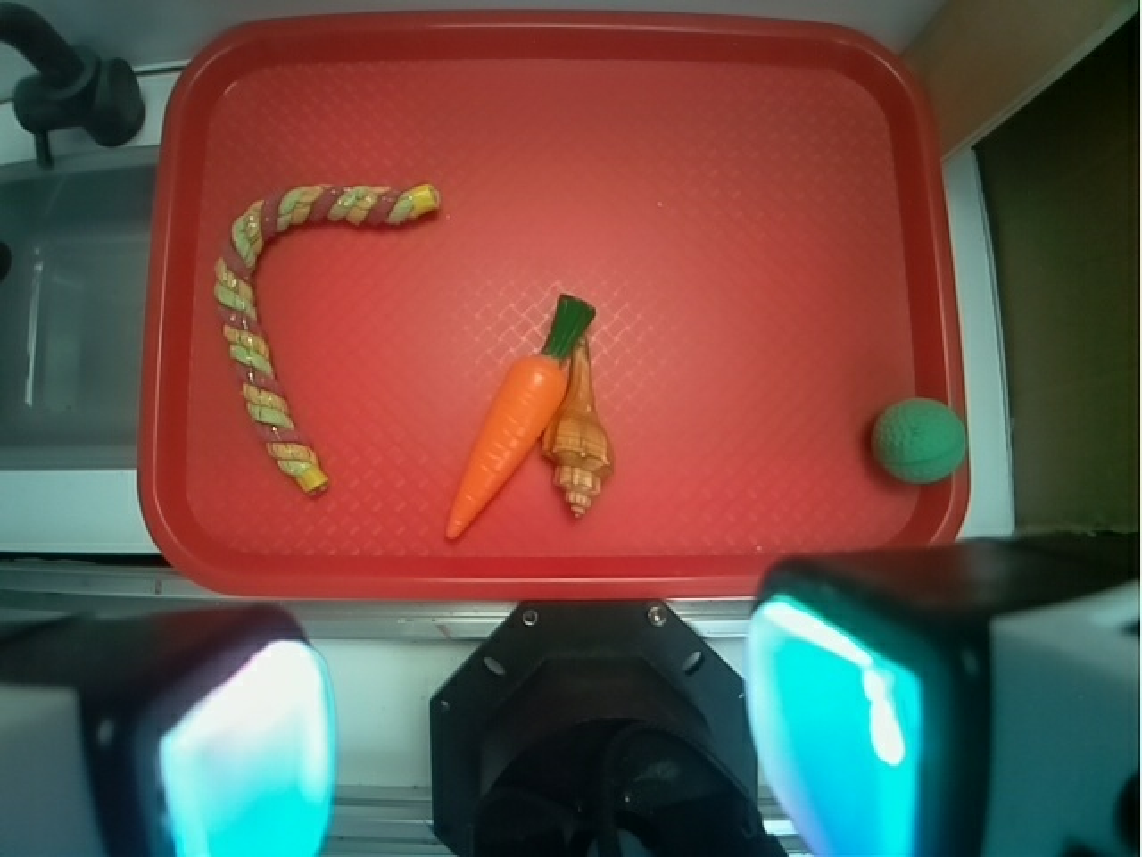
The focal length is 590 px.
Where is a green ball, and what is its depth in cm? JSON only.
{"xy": [919, 441], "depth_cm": 26.1}
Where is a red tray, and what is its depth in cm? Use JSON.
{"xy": [714, 108], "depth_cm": 30.9}
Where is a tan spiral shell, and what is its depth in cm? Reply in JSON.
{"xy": [580, 438], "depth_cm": 26.8}
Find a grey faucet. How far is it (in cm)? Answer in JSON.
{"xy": [72, 81], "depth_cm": 26.8}
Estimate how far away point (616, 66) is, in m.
0.309
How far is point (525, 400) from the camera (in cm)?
27.3
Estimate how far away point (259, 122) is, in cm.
29.9
